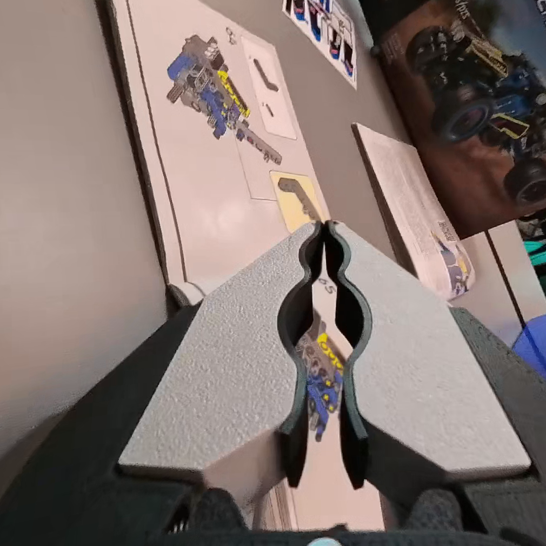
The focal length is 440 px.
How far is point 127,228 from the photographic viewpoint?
14.8cm

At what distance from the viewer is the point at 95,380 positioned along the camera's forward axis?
126 mm

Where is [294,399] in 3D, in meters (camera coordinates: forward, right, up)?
(0.075, 0.005, -0.021)

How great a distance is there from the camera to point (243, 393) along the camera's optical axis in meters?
0.08

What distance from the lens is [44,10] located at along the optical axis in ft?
0.50

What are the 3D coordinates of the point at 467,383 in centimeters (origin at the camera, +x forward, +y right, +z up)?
(7.4, 3.5, -1.9)

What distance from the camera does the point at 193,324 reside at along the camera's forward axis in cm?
9.3

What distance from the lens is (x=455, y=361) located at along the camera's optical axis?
7.8 cm

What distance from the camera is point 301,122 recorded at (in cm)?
24.6

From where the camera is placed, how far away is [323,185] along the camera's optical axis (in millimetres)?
242

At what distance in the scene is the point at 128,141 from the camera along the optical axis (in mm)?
160
